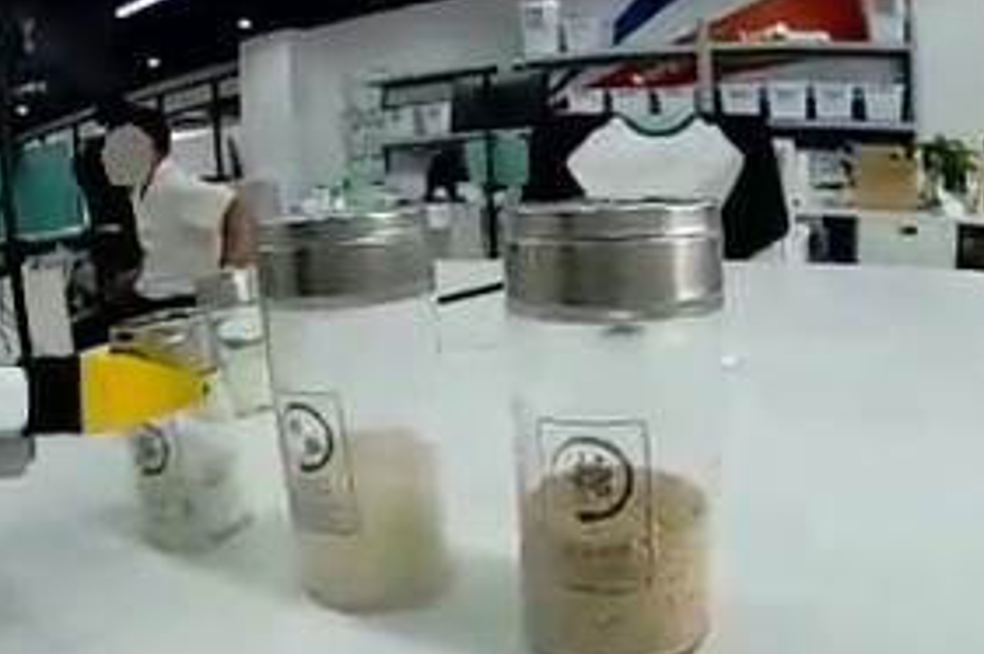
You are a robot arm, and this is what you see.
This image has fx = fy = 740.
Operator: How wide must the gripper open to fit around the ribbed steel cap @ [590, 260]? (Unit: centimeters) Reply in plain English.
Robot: Edge to edge, the ribbed steel cap @ [590, 260] spans 2.6 cm.
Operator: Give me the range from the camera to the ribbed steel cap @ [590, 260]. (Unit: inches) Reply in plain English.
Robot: The camera is separated from the ribbed steel cap @ [590, 260] by 6.2 in.
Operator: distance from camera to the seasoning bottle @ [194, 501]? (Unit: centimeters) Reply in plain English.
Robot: Relative to the camera, the seasoning bottle @ [194, 501] sits at a depth of 25.8 cm.
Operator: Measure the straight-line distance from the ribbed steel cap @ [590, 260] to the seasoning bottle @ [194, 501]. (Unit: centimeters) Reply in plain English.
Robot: The straight-line distance between the ribbed steel cap @ [590, 260] and the seasoning bottle @ [194, 501] is 18.5 cm.
